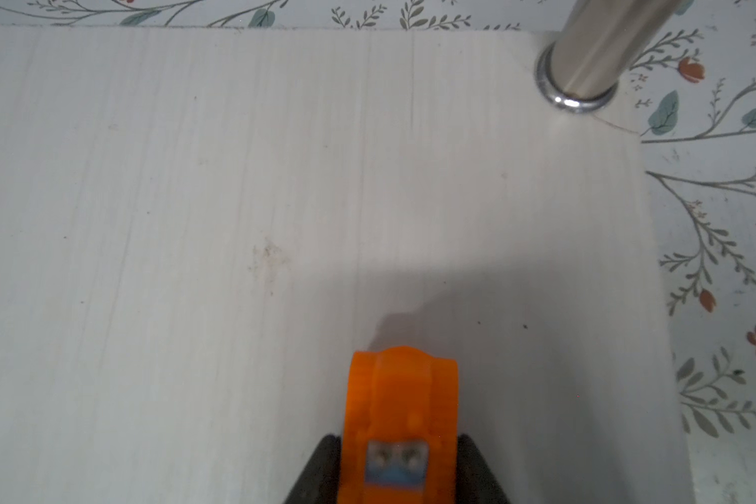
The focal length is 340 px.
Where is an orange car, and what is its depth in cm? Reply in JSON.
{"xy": [396, 483], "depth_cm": 7.2}
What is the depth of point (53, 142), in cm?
12.4
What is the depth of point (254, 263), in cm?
11.3
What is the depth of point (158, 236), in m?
0.115
